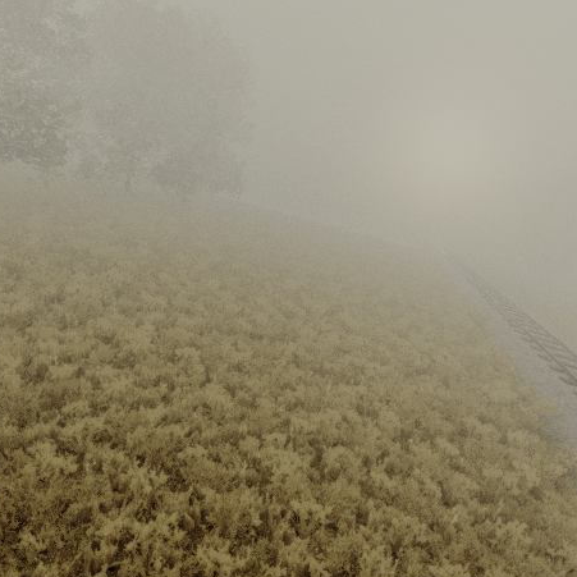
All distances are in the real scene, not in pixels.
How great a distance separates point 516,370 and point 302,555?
496 inches

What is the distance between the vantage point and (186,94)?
32.9m

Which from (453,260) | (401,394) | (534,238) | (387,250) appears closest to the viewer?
(401,394)

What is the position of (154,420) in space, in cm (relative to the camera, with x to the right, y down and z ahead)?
(-230, 225, 738)

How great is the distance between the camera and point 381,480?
24.1ft

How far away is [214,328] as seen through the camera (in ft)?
41.3

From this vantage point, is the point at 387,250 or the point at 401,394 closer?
the point at 401,394

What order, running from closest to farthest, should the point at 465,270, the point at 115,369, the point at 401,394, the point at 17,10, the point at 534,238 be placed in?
the point at 115,369 < the point at 401,394 < the point at 17,10 < the point at 465,270 < the point at 534,238

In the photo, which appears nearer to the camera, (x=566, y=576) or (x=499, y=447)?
(x=566, y=576)

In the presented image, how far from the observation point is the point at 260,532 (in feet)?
20.5

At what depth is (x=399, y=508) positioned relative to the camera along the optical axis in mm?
7142

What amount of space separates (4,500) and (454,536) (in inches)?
259

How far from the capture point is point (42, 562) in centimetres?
480

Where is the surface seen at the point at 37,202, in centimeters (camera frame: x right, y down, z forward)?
(-1327, -463, 2232)

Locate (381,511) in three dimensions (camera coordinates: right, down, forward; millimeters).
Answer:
(1484, 3468, 6577)

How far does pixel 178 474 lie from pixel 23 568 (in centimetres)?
240

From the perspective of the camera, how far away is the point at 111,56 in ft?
98.6

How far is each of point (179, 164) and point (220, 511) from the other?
99.5 ft

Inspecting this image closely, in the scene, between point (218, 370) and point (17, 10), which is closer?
point (218, 370)

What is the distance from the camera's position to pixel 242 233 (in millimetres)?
31726
